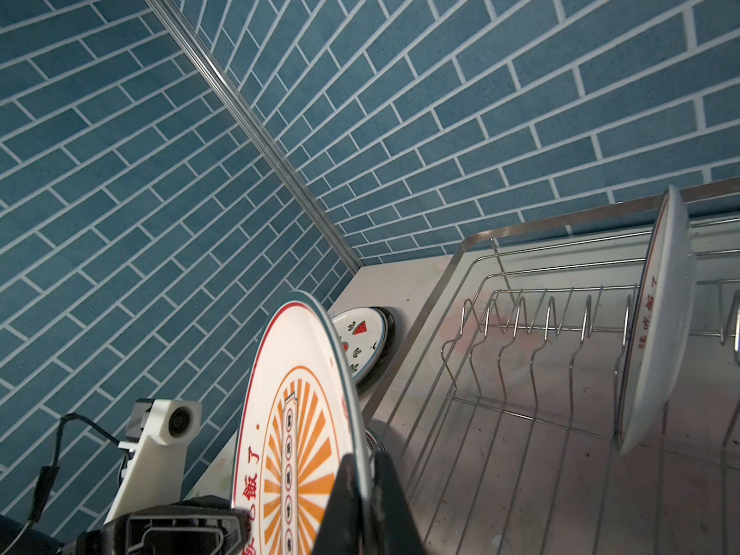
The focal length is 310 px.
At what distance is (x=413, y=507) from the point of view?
33.3cm

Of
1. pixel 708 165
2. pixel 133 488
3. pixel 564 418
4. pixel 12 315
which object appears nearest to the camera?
pixel 133 488

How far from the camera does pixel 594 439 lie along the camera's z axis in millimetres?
285

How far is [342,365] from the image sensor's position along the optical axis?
101 mm

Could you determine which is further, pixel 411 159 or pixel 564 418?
pixel 411 159

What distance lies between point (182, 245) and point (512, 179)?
2.184 feet

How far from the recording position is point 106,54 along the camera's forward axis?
2.029 ft

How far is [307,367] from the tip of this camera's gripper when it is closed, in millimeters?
65

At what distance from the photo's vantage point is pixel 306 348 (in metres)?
0.149

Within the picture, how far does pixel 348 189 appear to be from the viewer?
2.510 feet

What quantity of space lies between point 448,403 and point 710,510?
0.235m

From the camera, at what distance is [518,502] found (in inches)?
11.15

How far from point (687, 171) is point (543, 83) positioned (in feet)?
0.644

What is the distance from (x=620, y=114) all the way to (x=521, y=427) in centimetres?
36.5

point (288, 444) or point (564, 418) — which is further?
point (564, 418)

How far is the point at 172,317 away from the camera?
653 millimetres

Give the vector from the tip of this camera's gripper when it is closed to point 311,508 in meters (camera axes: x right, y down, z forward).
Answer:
(-0.022, 0.041, 0.041)

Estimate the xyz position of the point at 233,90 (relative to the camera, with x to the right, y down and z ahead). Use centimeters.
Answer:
(-32.2, -40.9, 74.5)

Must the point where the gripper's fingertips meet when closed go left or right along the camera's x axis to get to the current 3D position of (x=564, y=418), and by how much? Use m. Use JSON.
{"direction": "right", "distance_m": 0.198}

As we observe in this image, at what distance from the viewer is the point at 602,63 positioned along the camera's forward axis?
1.215 feet

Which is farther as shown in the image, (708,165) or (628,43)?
(708,165)

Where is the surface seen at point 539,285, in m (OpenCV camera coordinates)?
(0.247, 0.012, 0.464)

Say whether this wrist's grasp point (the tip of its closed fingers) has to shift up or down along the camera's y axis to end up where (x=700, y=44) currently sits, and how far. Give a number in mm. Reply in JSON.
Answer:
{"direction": "up", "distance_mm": 268}

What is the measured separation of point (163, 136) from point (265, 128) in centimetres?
22.5

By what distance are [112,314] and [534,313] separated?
74.2 cm

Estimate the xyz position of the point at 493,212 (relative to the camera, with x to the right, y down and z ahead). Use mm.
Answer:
(225, -108, 581)

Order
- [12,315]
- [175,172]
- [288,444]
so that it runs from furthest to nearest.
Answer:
1. [175,172]
2. [12,315]
3. [288,444]
